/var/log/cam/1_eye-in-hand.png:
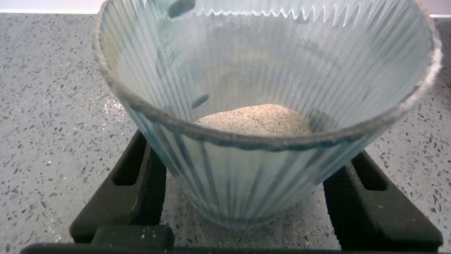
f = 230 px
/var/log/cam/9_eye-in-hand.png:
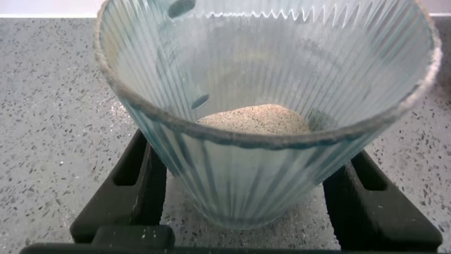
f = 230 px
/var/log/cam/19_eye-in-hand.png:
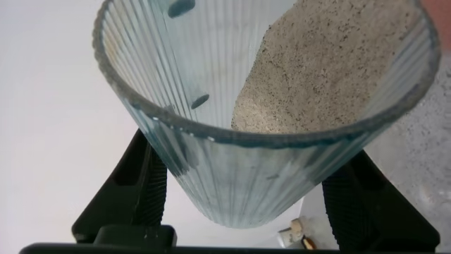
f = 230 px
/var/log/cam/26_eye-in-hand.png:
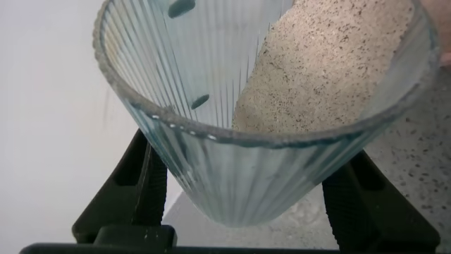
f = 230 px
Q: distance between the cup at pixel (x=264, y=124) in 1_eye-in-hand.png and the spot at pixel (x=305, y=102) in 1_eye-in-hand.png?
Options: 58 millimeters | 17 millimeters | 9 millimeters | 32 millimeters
32 millimeters
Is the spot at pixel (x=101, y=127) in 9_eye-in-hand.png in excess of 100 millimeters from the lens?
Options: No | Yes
Yes
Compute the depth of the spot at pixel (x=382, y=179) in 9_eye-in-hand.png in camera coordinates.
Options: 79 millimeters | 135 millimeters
79 millimeters
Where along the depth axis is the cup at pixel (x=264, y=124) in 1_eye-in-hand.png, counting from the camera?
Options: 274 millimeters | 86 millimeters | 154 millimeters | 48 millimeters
154 millimeters
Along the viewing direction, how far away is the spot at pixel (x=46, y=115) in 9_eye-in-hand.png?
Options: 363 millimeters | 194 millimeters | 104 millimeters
194 millimeters
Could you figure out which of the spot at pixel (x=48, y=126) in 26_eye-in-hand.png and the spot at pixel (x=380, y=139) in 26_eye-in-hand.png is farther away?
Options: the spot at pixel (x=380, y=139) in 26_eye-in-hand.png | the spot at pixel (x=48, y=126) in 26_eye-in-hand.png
the spot at pixel (x=48, y=126) in 26_eye-in-hand.png
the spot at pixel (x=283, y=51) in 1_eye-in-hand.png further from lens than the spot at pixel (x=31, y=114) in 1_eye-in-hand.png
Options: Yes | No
No
